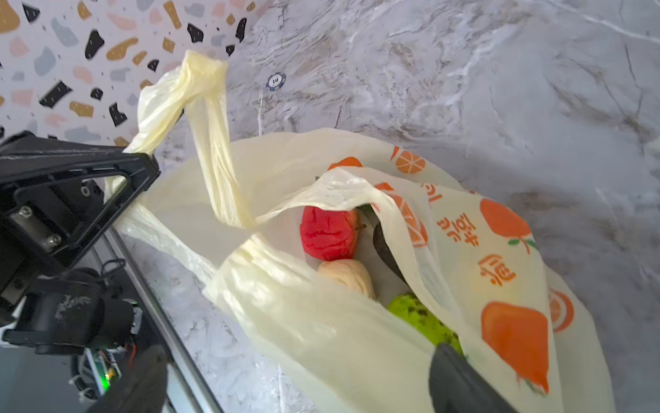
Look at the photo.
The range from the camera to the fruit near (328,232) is 0.349 m.
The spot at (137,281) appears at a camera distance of 0.496 m.
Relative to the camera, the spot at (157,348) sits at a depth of 0.091 m.
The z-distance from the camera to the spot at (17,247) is 0.158 m.
